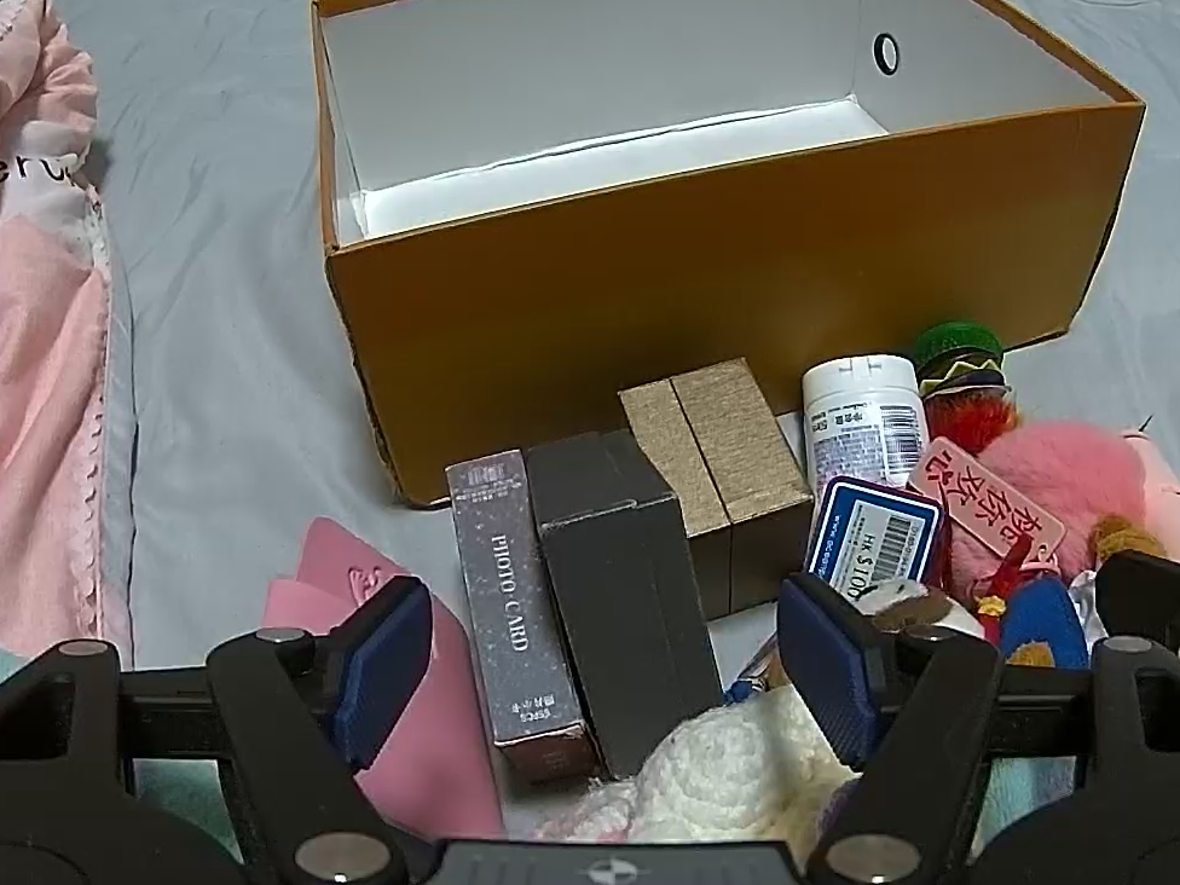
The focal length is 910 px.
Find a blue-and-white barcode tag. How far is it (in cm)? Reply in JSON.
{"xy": [875, 534], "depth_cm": 28.2}
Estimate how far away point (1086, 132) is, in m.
0.292
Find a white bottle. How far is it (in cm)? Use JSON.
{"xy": [861, 420], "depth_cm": 31.0}
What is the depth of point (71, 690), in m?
0.079
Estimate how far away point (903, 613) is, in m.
0.226
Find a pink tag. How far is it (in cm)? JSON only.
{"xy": [994, 498], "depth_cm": 26.8}
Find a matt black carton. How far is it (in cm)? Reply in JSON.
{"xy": [631, 583], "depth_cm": 21.3}
